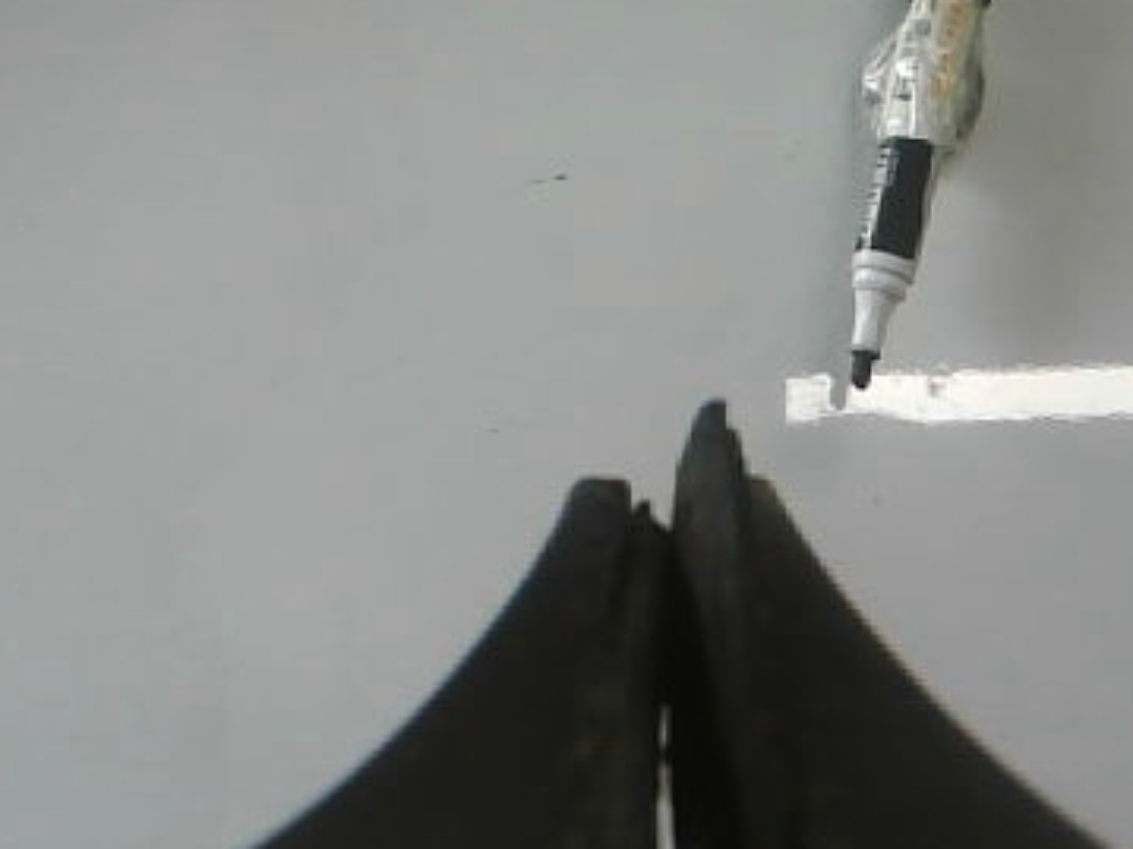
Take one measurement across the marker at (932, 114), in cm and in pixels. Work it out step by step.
Physical span ≈ 2.5 cm
Edges: (870, 105), (973, 121)
Span in pixels = √((973 - 870)² + (121 - 105)²) = 104 px
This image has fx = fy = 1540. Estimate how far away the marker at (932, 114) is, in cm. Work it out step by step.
Depth = focal length · physical span / span in pixels = 1540 · 2.5 / 104 = 37.0 cm
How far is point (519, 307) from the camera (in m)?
0.376
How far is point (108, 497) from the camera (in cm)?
36.8
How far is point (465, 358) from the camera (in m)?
0.373
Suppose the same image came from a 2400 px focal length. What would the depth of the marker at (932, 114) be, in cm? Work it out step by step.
Depth = focal length · physical span / span in pixels = 2400 · 2.5 / 104 = 57.7 cm
